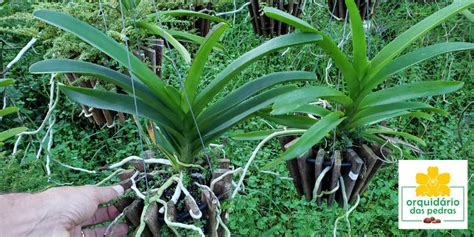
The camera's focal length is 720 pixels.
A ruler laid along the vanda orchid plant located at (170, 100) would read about 0.42 metres.
